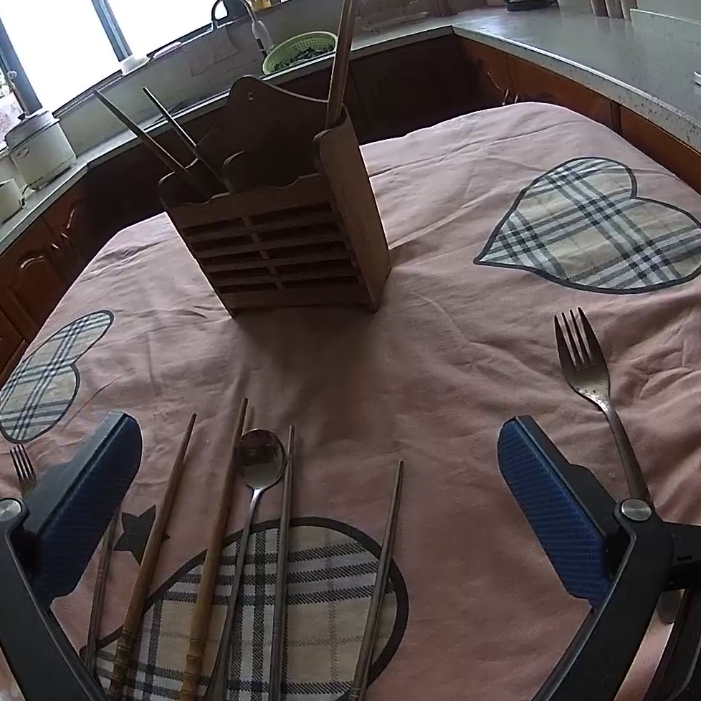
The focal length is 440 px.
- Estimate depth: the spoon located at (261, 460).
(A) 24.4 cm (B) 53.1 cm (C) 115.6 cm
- A
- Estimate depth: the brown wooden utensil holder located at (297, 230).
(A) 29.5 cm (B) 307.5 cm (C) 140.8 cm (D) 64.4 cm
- A
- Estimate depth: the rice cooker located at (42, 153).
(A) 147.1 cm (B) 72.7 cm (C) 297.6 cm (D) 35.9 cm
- A
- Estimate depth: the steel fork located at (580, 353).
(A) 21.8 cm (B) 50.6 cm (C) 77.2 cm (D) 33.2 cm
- A
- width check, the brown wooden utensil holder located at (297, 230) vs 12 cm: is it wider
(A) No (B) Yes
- B
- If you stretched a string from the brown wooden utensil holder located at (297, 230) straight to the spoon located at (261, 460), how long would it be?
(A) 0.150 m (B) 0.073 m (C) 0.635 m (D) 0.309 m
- A
